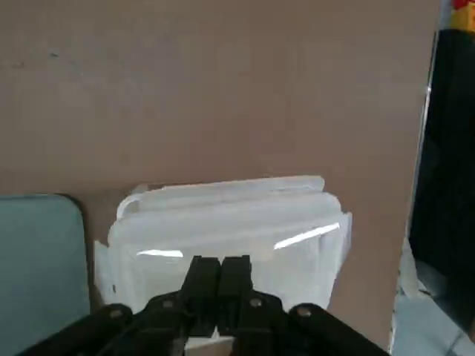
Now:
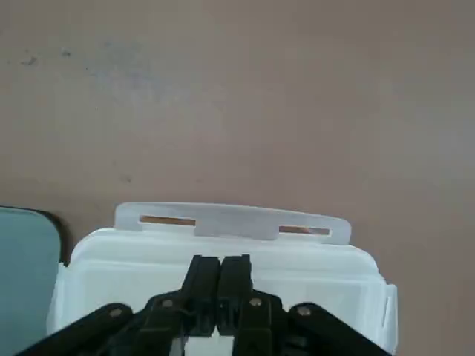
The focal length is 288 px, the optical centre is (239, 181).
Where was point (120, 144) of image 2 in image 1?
[117, 129]
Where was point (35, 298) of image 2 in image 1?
[70, 266]
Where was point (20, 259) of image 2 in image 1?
[50, 238]
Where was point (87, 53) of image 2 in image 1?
[73, 51]
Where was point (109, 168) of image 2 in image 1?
[111, 151]
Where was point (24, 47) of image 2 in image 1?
[11, 51]
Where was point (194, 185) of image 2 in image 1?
[184, 155]
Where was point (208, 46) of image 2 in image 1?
[178, 35]
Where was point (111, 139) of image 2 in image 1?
[108, 125]
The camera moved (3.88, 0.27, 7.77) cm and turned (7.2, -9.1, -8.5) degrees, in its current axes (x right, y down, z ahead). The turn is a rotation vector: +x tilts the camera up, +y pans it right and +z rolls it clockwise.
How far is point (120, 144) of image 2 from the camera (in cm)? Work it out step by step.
In image 1: (117, 129)
Lens distortion: small
With the camera's turn undone = (117, 129) rotated by (-7.2, 9.1, 8.5) degrees = (175, 154)
Shift in x = 175 − 120 = 55 px
Pixels from centre = 175 − 239 = -64 px
Depth = (focal length × move right − pixels from centre × move ahead) ÷ shift = (288 × 3.88 − (-64) × 7.77) ÷ 55 = (1117.44 − (-497.28)) ÷ 55 = 1614.72 ÷ 55 = 29.4 cm
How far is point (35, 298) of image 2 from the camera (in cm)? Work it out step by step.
In image 1: (70, 266)
Lens distortion: small
With the camera's turn undone = (70, 266) rotated by (-7.2, 9.1, 8.5) degrees = (109, 276)
Shift in x = 109 − 35 = 74 px
Pixels from centre = 109 − 239 = -130 px
Depth = (focal length × move right − pixels from centre × move ahead) ÷ shift = (288 × 3.88 − (-130) × 7.77) ÷ 74 = (1117.44 − (-1010.1)) ÷ 74 = 2127.54 ÷ 74 = 28.8 cm
